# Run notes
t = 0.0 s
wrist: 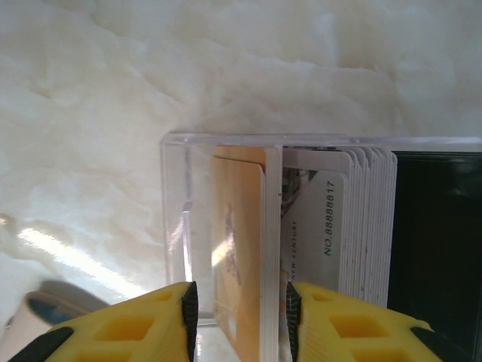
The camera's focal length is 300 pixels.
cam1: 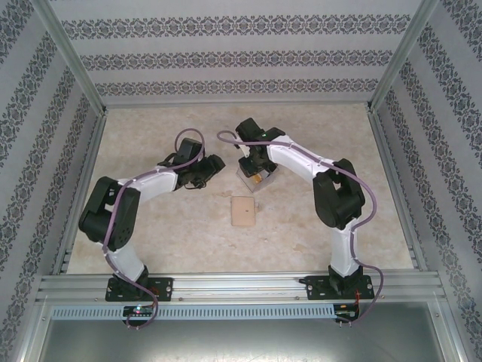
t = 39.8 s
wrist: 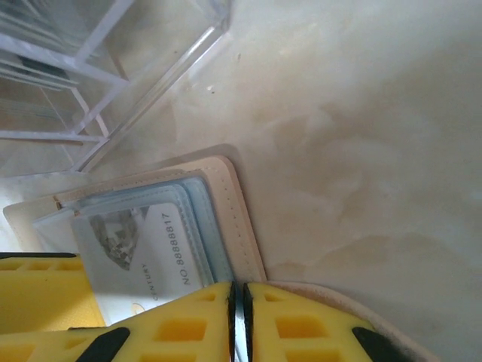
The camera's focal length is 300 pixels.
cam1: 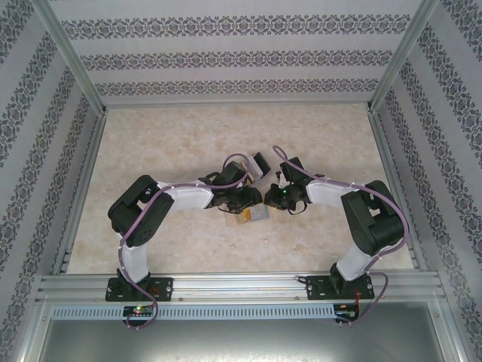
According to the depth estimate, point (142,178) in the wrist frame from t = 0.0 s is 15 cm from the camera.
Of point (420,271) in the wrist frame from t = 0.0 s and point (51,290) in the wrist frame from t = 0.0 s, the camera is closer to point (420,271) in the wrist frame from t = 0.0 s.
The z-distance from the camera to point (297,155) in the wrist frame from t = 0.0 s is 10 cm.
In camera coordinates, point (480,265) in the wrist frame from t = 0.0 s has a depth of 9 cm.
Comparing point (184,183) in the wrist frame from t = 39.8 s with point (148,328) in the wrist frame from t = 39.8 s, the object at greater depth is point (184,183) in the wrist frame from t = 39.8 s.
